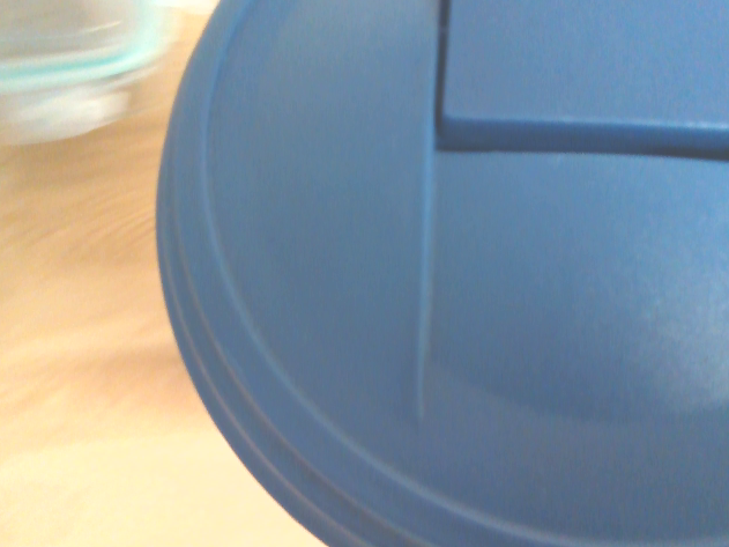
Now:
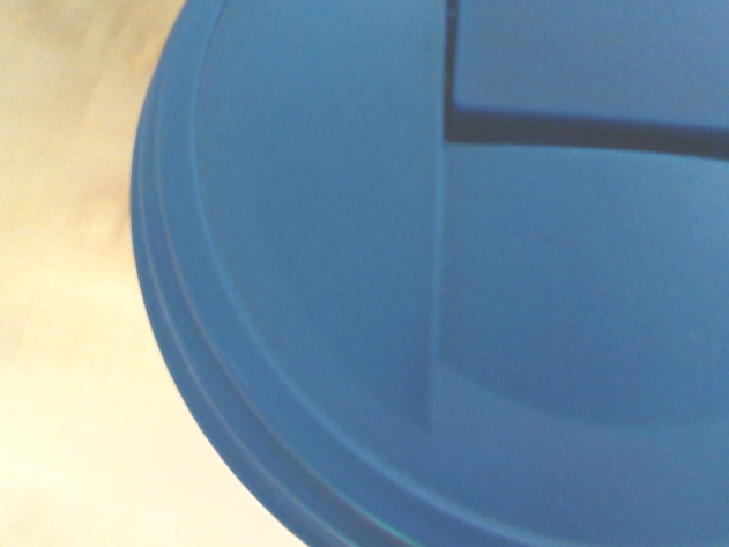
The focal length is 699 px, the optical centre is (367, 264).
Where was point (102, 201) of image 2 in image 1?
[84, 365]
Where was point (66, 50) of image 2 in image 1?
[25, 230]
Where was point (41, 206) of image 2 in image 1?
[23, 385]
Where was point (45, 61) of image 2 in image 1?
[6, 246]
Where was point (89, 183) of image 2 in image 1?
[68, 350]
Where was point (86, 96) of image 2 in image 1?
[51, 268]
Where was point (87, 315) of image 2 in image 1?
[88, 485]
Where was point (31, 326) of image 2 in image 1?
[33, 512]
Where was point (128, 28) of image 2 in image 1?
[82, 196]
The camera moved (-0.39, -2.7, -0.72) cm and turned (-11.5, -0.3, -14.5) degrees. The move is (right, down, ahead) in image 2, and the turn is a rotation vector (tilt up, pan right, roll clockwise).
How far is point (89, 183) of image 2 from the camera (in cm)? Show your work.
Match in image 1: (68, 350)
Lens distortion: small
Corrected for the turn = (68, 350) rotated by (11.5, 0.3, 14.5) degrees = (76, 133)
Parallax in y = 133 − 183 = -50 px
Pixels from centre = 133 − 264 = -131 px
Depth = (focal length × move down − pixels from centre × move ahead) ÷ parallax = (699 × (-2.7) − (-131) × (-0.72)) ÷ (-50) = (-1887.3 − 94.32) ÷ (-50) = -1981.62 ÷ (-50) = 39.6 cm
